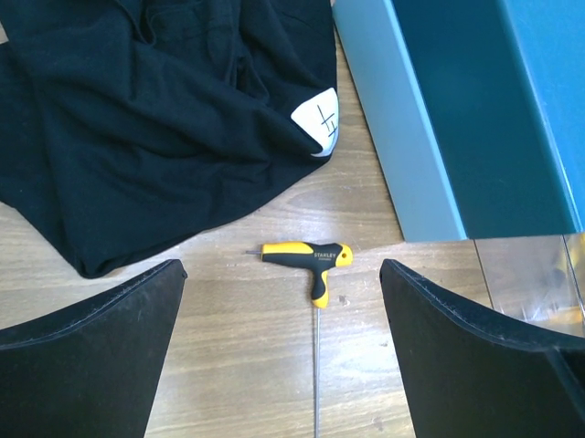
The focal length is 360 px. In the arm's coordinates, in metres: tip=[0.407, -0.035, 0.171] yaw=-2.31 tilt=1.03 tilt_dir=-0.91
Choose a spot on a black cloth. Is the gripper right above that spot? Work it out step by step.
Black cloth: pixel (149, 132)
Going straight down, the gripper lands at: (236, 270)
Error right in the picture ≈ -0.067 m
Error up in the picture ≈ 0.089 m
Picture right, in the arm's axes = (cos(yaw), sin(yaw)) = (cos(-2.31), sin(-2.31)) = (-0.674, -0.739)
Picture up, in the arm's axes = (-sin(yaw), cos(yaw)) = (0.739, -0.674)
Move = error right · picture right + error up · picture up = -0.067 · (-0.674, -0.739) + 0.089 · (0.739, -0.674) = (0.111, -0.010) m
New position = tip + move = (0.407, -0.035) + (0.111, -0.010) = (0.518, -0.045) m
Distance to move = √(0.111² + (-0.010)²) = 0.111 m
Lined up (within 0.02 m)? 0.111 ≥ 0.02, so no
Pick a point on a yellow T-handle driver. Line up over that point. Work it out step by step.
Yellow T-handle driver: pixel (313, 257)
Going straight down, the gripper lands at: (236, 270)
Error right in the picture ≈ 0.061 m
Error up in the picture ≈ 0.011 m
Picture right, in the arm's axes = (cos(yaw), sin(yaw)) = (cos(-2.31), sin(-2.31)) = (-0.674, -0.739)
Picture up, in the arm's axes = (-sin(yaw), cos(yaw)) = (0.739, -0.674)
Move = error right · picture right + error up · picture up = 0.061 · (-0.674, -0.739) + 0.011 · (0.739, -0.674) = (-0.033, -0.052) m
New position = tip + move = (0.407, -0.035) + (-0.033, -0.052) = (0.374, -0.087) m
Distance to move = √((-0.033)² + (-0.052)²) = 0.062 m
Lined up already (within 0.02 m)? 0.062 ≥ 0.02, so no
